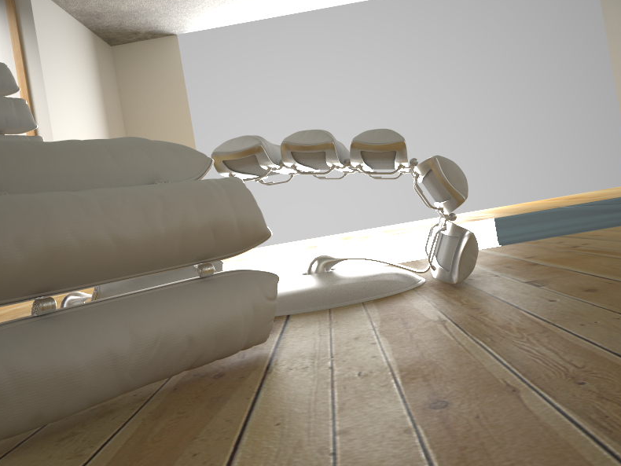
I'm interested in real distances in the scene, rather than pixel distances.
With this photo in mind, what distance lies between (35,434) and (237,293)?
0.35 m

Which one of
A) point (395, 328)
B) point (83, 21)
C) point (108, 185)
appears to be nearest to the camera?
point (108, 185)

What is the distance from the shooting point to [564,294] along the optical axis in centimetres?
125

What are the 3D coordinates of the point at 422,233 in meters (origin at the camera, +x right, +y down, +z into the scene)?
(0.72, 0.00, 4.51)

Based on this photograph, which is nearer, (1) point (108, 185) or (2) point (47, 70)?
(1) point (108, 185)

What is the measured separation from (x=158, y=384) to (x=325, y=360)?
10.0 inches

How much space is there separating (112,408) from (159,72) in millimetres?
7038

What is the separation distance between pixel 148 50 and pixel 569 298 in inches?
278

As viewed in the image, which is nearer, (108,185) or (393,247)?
(108,185)

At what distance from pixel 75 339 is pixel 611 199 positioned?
443 centimetres

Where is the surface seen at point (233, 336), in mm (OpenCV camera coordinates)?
(-117, 157, 1065)

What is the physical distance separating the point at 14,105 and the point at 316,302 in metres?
1.47

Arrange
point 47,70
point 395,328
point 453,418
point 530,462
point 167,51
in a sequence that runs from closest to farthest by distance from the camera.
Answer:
1. point 530,462
2. point 453,418
3. point 395,328
4. point 47,70
5. point 167,51

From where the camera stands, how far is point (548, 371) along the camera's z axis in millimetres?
769

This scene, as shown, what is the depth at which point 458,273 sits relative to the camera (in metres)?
1.53

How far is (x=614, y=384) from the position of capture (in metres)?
0.68

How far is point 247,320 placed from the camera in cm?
109

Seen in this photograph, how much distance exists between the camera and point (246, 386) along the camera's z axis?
0.95 meters

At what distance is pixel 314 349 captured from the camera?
1.13m

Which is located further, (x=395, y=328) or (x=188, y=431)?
(x=395, y=328)

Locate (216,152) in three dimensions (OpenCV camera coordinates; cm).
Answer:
(-22, -18, 160)

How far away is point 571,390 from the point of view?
0.69m

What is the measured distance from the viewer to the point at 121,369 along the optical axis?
90 cm
